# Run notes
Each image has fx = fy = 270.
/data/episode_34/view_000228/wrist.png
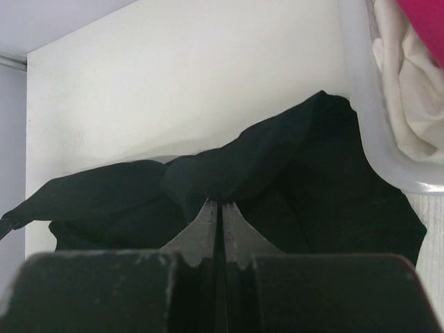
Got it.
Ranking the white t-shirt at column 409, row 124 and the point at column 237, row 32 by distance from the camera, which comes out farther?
The point at column 237, row 32
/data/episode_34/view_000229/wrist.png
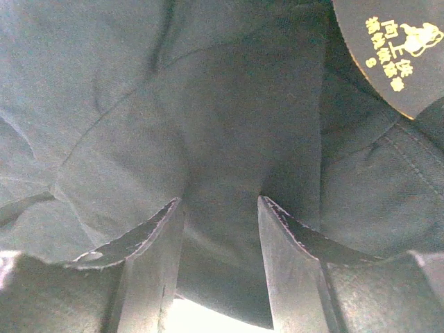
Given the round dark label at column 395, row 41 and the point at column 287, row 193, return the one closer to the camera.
The round dark label at column 395, row 41
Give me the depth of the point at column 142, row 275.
Roughly 7.2 cm
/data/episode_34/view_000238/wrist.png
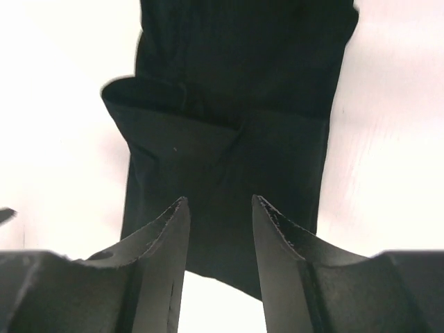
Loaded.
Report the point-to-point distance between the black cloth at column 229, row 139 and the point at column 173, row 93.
Roughly 7.5 cm
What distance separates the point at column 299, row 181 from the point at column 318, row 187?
Roughly 2.0 cm
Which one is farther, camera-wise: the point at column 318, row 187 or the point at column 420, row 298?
The point at column 318, row 187
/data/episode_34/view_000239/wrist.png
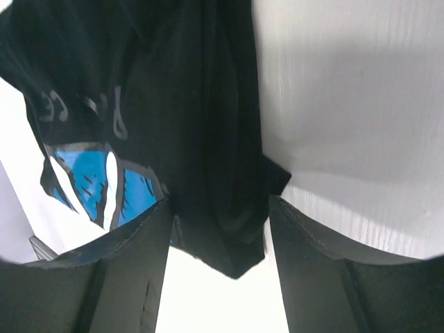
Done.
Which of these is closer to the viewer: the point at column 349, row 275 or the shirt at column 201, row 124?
The point at column 349, row 275
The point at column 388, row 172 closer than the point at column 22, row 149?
Yes
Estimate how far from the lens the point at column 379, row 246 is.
Roughly 13.9 cm
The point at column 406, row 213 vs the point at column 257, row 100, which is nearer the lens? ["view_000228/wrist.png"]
The point at column 406, row 213
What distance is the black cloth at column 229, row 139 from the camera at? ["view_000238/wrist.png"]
Roughly 28.7 cm
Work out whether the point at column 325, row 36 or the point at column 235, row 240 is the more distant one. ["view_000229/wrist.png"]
The point at column 235, row 240
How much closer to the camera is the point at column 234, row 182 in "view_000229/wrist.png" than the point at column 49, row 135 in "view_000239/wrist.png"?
7.2 cm
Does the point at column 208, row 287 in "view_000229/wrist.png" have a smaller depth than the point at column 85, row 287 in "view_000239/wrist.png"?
No
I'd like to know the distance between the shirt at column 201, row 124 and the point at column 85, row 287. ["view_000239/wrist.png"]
Roughly 7.8 cm
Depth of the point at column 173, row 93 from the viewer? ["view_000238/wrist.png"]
Roughly 28.1 cm
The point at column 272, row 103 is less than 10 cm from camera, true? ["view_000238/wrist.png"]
No
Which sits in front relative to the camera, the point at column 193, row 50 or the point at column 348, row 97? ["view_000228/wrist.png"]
The point at column 348, row 97
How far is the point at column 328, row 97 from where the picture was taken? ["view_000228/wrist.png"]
Roughly 28.6 cm
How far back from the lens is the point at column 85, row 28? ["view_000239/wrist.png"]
Roughly 15.6 cm
